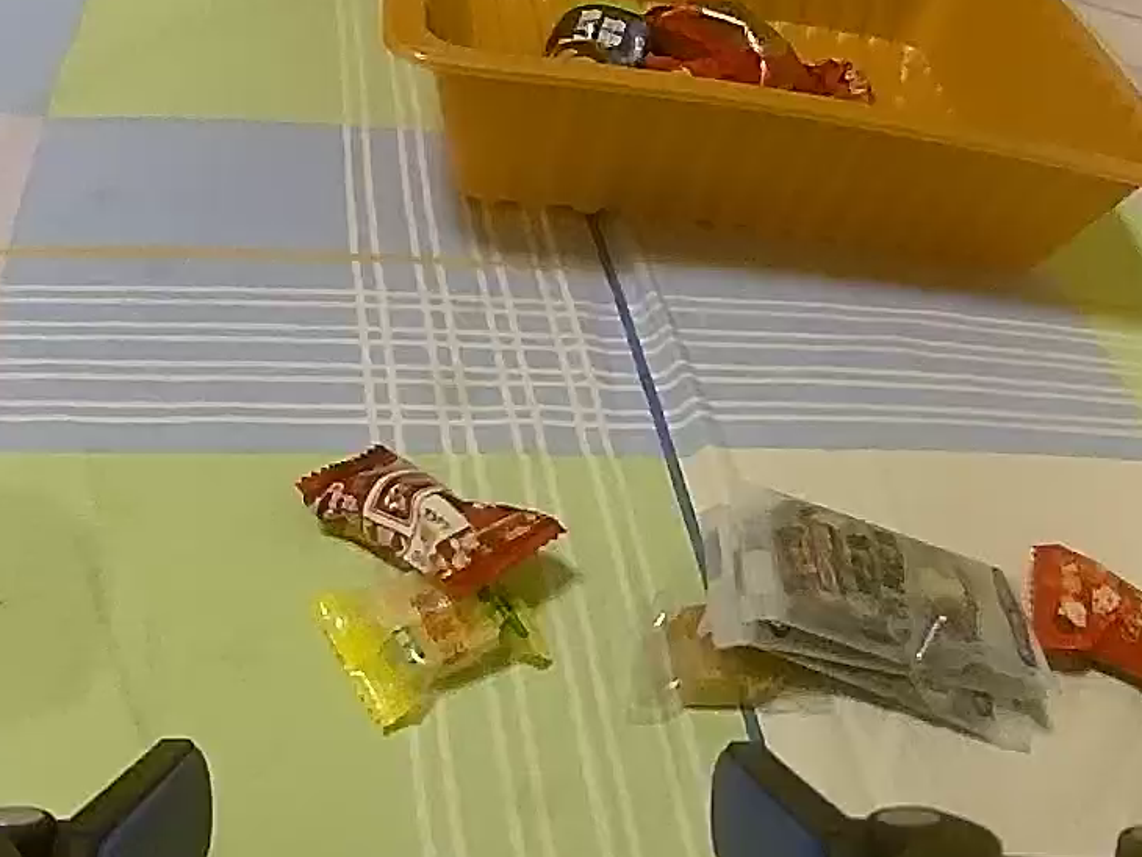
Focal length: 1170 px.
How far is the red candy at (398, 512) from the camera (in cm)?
26.5
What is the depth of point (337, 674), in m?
0.241
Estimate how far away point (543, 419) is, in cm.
30.1
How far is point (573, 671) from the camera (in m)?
0.252
